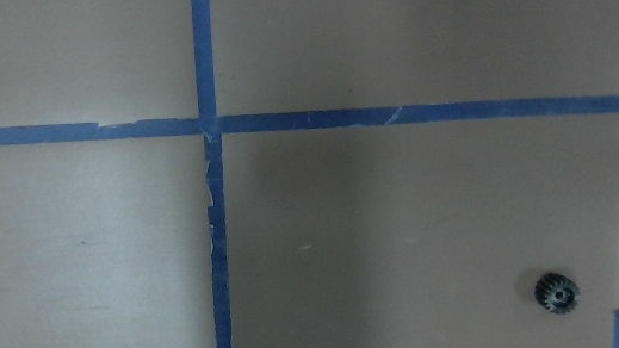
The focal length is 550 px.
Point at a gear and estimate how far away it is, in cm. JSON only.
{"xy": [556, 292], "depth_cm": 32.1}
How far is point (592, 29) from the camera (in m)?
0.295
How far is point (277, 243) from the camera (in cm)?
31.8
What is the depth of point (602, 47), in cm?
29.7
